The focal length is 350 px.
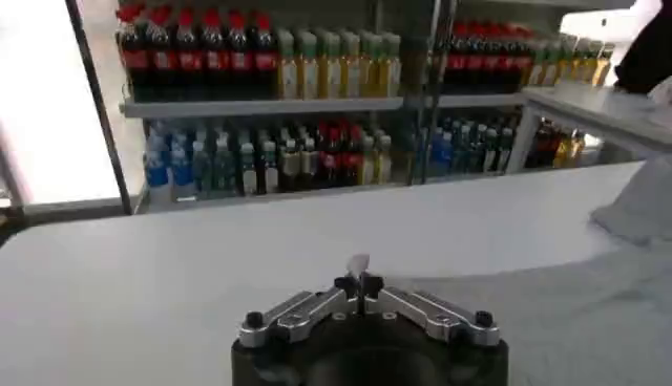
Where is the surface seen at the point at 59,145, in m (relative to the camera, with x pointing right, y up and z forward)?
(-1.237, 0.233, 1.529)

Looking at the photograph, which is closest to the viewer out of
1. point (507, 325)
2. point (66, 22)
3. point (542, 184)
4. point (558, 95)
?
point (507, 325)

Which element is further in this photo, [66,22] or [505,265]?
[66,22]

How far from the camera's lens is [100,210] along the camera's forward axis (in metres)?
1.685

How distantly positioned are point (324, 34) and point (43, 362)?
3.623 ft

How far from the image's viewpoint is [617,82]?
4.401 ft

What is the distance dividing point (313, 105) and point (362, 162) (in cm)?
28.8

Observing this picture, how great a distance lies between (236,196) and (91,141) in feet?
2.896

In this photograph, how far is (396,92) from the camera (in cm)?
121.6

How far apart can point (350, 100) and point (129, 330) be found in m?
1.013

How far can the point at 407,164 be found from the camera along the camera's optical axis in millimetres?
1288

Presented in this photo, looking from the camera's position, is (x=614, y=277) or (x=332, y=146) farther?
(x=332, y=146)

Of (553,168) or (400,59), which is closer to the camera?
(400,59)

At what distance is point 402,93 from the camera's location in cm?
122.7

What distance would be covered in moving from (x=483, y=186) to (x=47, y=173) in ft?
6.150

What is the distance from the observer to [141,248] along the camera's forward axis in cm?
33.0

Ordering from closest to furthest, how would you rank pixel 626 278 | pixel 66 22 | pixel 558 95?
pixel 626 278 < pixel 558 95 < pixel 66 22

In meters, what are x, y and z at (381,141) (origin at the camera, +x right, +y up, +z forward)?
(0.166, 0.210, 1.289)

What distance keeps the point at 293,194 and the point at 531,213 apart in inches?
34.98

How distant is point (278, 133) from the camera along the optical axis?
4.128 ft

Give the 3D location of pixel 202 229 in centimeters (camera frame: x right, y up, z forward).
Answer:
(-14.1, -3.3, 36.3)

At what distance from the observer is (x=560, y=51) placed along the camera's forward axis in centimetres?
135.5

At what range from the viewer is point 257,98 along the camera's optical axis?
1.081 meters
